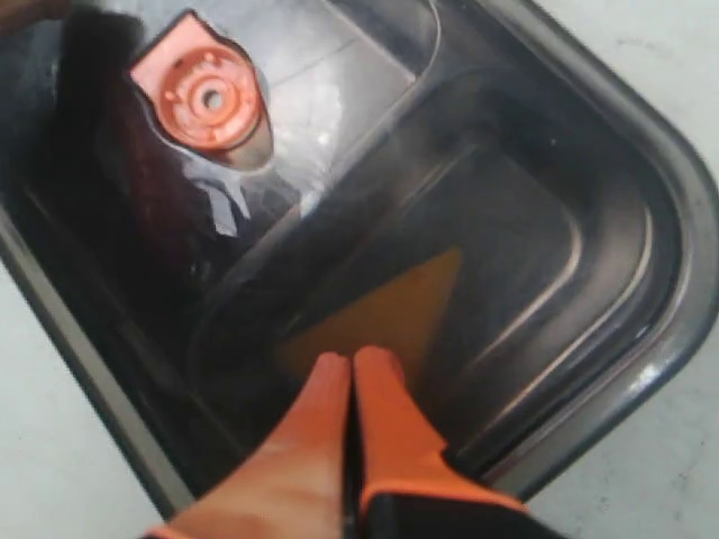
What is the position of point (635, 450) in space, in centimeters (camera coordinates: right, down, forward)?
(9.2, 6.8, 18.5)

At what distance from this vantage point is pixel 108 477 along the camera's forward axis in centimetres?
22.8

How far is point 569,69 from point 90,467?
23.1 centimetres

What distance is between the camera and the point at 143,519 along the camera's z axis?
222 mm

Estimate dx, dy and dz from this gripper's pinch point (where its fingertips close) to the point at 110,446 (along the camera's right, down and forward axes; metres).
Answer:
(-0.101, 0.051, 0.109)

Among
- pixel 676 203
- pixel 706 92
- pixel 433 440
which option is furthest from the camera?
pixel 706 92

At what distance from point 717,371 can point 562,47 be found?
11.9cm

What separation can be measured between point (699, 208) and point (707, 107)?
0.287ft

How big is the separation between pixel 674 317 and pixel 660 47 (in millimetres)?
121

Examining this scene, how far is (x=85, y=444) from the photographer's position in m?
0.232

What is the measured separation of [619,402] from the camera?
12.3 centimetres

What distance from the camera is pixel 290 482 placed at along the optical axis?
0.070 m

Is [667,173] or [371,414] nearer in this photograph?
[371,414]

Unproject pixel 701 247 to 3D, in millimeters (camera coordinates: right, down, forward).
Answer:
(78, 1, 126)

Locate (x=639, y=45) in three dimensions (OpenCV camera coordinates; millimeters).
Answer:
(102, -72, 202)

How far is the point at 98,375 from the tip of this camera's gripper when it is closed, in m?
0.077

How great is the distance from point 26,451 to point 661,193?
25.8cm

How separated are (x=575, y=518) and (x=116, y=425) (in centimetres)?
14.8

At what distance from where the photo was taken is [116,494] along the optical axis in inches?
8.90

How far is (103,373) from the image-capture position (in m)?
0.152

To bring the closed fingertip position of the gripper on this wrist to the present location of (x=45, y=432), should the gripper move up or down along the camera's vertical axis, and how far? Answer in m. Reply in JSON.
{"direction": "down", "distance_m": 0.048}

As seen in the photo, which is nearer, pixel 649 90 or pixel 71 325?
pixel 71 325

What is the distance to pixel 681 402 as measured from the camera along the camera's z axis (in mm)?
184

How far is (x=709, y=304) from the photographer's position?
0.404 feet

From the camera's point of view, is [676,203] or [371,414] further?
[676,203]

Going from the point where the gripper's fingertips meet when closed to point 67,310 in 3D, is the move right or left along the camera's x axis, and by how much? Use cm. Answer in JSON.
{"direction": "left", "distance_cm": 8.2}

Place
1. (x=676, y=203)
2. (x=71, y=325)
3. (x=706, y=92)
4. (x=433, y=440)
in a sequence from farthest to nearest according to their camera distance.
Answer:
(x=706, y=92)
(x=71, y=325)
(x=676, y=203)
(x=433, y=440)
